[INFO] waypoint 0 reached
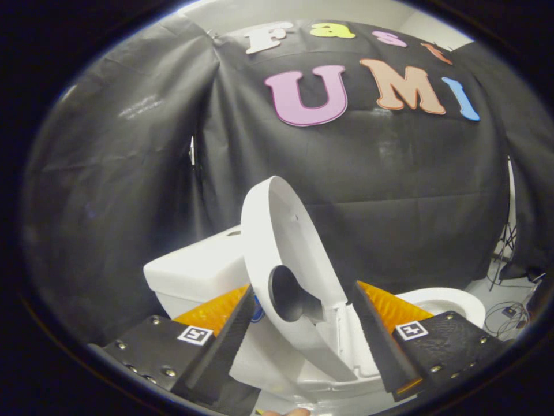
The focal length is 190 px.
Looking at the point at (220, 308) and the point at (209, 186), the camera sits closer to the point at (220, 308).
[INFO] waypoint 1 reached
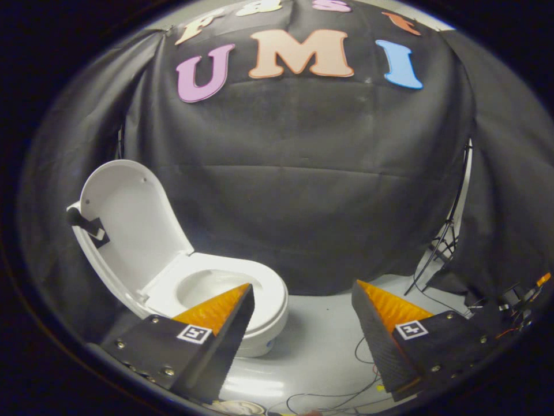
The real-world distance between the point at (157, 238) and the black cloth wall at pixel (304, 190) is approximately 54.9 cm.
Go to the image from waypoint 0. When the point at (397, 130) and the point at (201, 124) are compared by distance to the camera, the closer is the point at (397, 130).
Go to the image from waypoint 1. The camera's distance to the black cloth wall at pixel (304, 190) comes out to 65.2 cm.
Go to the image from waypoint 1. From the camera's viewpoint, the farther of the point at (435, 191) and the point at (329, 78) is the point at (435, 191).
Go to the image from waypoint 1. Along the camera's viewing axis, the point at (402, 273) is 88.4 cm out.
